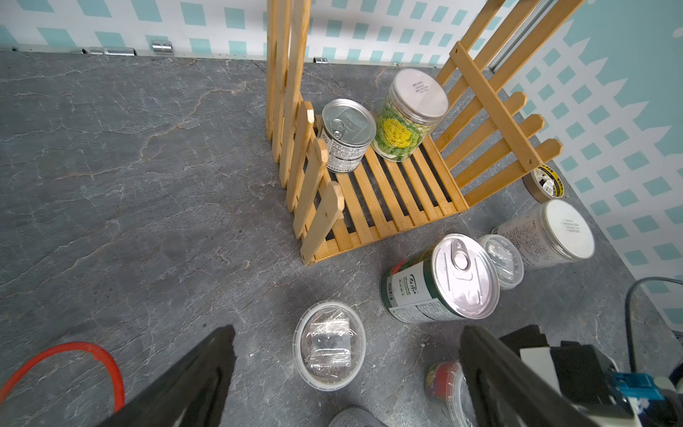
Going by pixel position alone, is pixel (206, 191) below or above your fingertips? Pixel (206, 191) appears above the fingertips in the picture.
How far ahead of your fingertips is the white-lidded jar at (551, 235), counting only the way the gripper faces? Ignoring sideways offset, the white-lidded jar at (551, 235) is ahead of the fingertips along the tool axis by 210 mm.
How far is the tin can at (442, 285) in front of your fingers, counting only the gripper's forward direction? Projected onto the approach axis, the distance from the fingertips to the tin can at (442, 285) comes to 100 mm.
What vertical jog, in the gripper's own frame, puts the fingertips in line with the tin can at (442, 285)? The gripper's vertical error to the tin can at (442, 285), expressed in its own frame, is 69 mm down.
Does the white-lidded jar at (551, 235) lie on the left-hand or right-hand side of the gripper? To bring the tool in line with the white-lidded jar at (551, 235), nudge it right.
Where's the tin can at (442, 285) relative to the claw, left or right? To center on the tin can at (442, 285), the arm must translate right.
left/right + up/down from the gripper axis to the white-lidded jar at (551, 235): To line the gripper up with the white-lidded jar at (551, 235) in its own frame, it should move 281 mm to the right and 91 mm down.
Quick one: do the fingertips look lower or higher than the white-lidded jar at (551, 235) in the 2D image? In the 2D image, the fingertips appear lower than the white-lidded jar at (551, 235).
